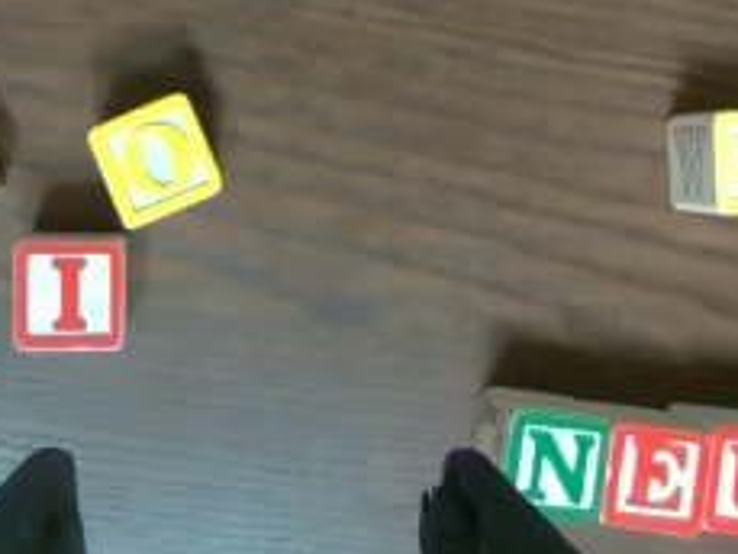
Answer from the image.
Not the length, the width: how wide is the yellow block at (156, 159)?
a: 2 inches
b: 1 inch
b
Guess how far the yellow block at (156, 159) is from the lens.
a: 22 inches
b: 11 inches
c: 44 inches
b
